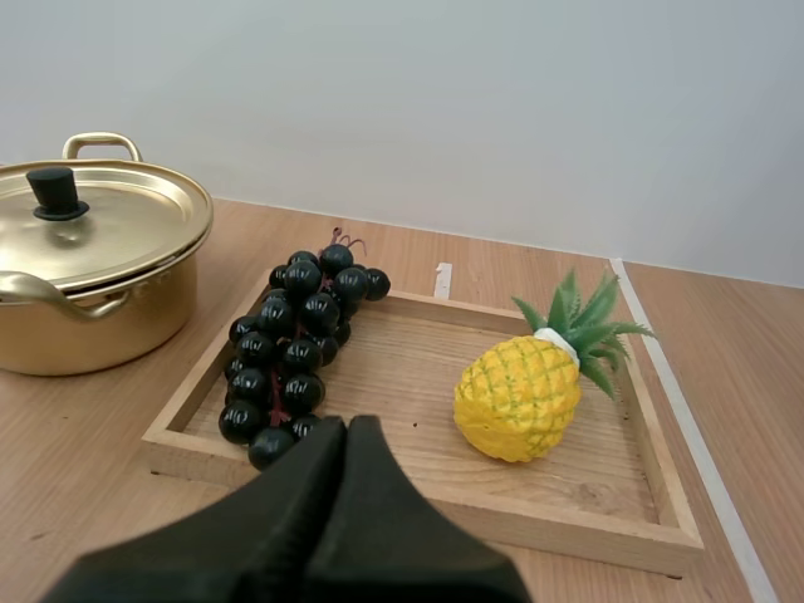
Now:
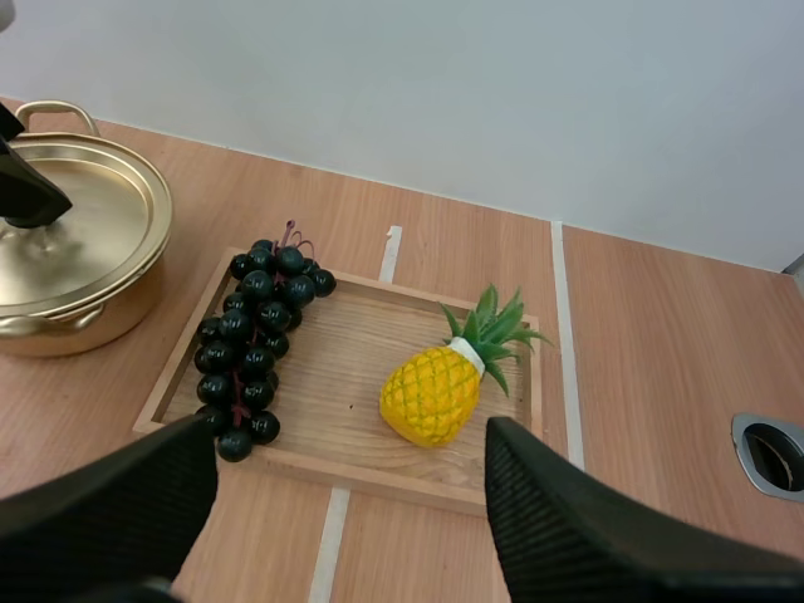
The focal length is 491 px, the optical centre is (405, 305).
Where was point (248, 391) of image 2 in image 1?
[289, 387]
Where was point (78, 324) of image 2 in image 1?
[94, 313]
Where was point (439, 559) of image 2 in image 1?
out of view
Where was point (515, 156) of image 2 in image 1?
[565, 185]
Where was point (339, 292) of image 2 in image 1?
[390, 312]
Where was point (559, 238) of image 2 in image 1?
[622, 272]
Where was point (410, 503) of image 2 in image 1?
[506, 543]
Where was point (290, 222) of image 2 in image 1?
[337, 230]
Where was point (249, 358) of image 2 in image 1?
[291, 352]
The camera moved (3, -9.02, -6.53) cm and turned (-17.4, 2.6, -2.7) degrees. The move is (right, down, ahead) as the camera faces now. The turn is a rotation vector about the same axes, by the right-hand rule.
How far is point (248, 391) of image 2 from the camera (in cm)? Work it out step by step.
Same point in image 1: (289, 387)
Lens distortion: small
Without the rotation = (289, 387) rotated by (17.4, -2.6, 2.7) degrees = (265, 231)
Disparity in y = 231 − 391 = -160 px
Pixels from centre = 231 − 305 = -74 px
Depth = (focal length × move down − pixels from centre × move ahead) / disparity = (491 × (-9.02) − (-74) × (-6.53)) / (-160) = (-4428.82 − 483.22) / (-160) = -4912.04 / (-160) = 30.7 cm
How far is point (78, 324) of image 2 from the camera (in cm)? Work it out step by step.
Same point in image 1: (94, 313)
Lens distortion: small
Without the rotation = (94, 313) rotated by (17.4, -2.6, 2.7) degrees = (49, 141)
Disparity in y = 141 − 324 = -183 px
Pixels from centre = 141 − 305 = -164 px
Depth = (focal length × move down − pixels from centre × move ahead) / disparity = (491 × (-9.02) − (-164) × (-6.53)) / (-183) = (-4428.82 − 1070.92) / (-183) = -5499.74 / (-183) = 30.1 cm
